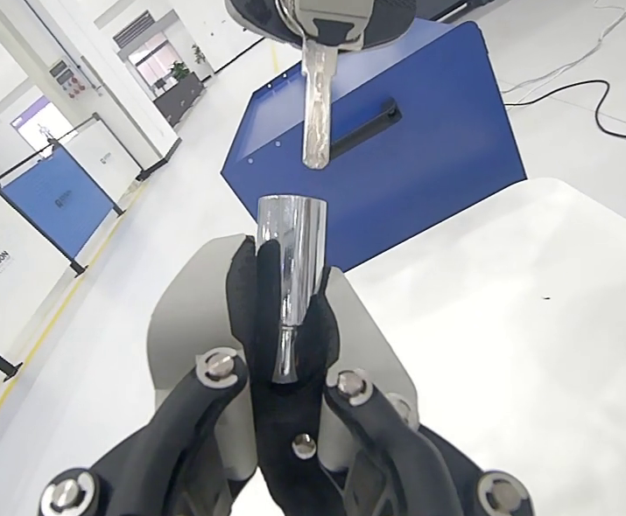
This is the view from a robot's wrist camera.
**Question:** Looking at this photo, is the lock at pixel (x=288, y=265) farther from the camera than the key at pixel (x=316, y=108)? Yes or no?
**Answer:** No.

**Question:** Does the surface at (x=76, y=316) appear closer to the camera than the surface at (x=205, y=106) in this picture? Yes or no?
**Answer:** Yes.

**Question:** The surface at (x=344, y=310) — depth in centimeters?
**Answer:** The surface at (x=344, y=310) appears at a camera distance of 10.5 cm.

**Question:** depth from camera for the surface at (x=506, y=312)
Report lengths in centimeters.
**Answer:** The camera's distance to the surface at (x=506, y=312) comes out to 44.6 cm.

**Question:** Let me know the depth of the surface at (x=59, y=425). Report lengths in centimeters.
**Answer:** In this image, the depth of the surface at (x=59, y=425) is roughly 199.8 cm.

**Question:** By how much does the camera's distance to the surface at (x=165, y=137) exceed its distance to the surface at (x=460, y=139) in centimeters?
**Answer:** The camera's distance to the surface at (x=165, y=137) is greater than its distance to the surface at (x=460, y=139) by 599.4 cm.

